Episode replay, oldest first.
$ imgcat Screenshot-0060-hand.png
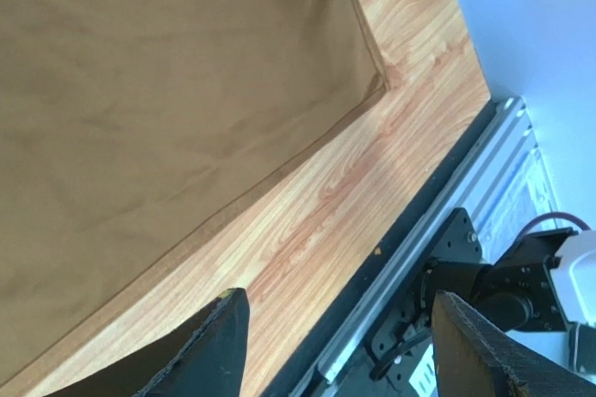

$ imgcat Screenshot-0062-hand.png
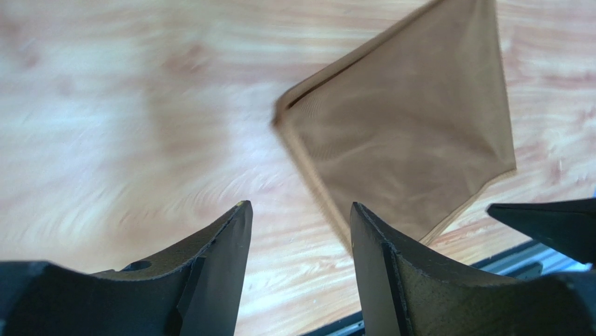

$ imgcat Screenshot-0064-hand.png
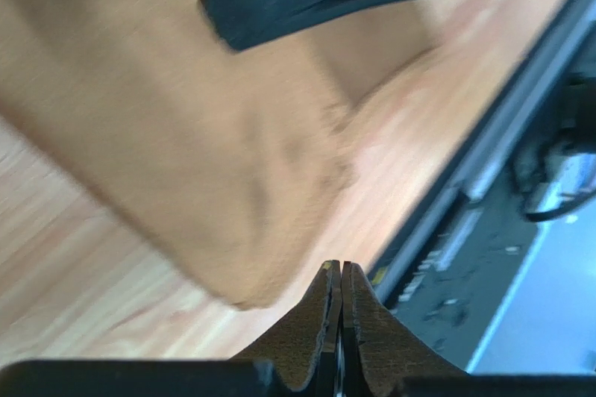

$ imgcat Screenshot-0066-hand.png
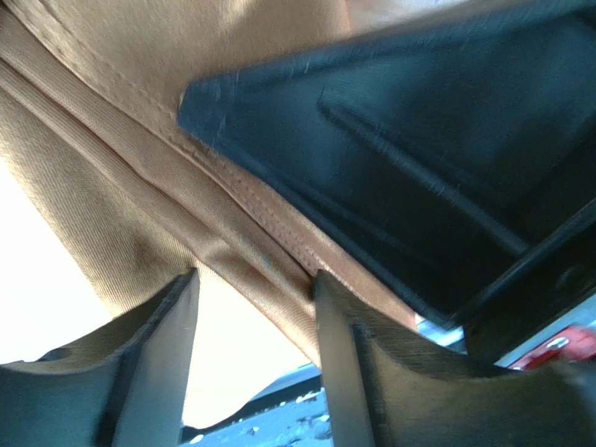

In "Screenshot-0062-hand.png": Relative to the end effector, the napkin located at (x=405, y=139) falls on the right.
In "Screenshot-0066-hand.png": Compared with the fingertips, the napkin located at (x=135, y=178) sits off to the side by 3.4 centimetres to the left.
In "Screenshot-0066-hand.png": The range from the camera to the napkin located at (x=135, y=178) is 11.3 centimetres.
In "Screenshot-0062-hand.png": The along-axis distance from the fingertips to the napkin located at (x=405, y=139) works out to 14.2 centimetres.
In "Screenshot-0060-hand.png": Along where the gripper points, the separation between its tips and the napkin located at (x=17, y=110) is 15.0 centimetres.
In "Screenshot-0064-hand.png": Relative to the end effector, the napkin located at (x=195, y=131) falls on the left.
